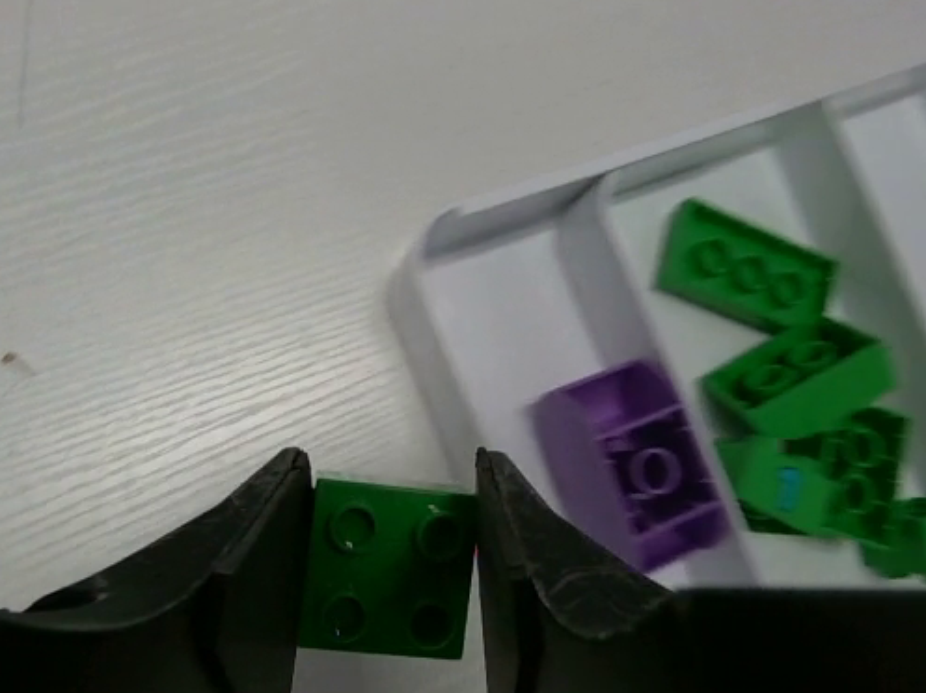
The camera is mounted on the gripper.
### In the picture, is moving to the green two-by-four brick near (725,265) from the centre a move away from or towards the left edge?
away from

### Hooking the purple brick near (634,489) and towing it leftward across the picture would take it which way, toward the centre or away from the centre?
toward the centre

